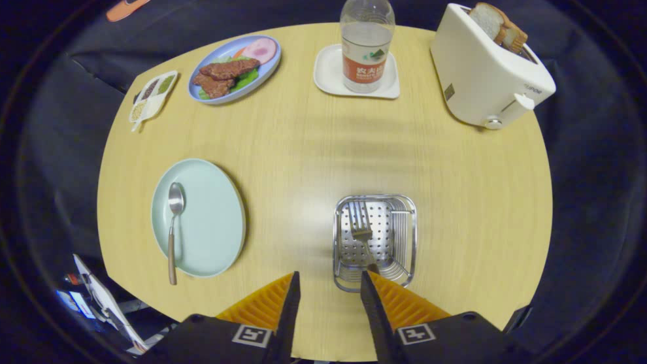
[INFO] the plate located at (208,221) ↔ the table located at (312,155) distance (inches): 8.0
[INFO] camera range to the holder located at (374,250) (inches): 10.6
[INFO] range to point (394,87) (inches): 11.8
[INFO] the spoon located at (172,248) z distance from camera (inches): 10.6
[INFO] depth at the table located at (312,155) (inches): 12.0
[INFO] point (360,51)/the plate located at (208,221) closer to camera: point (360,51)
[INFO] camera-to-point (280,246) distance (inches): 11.2
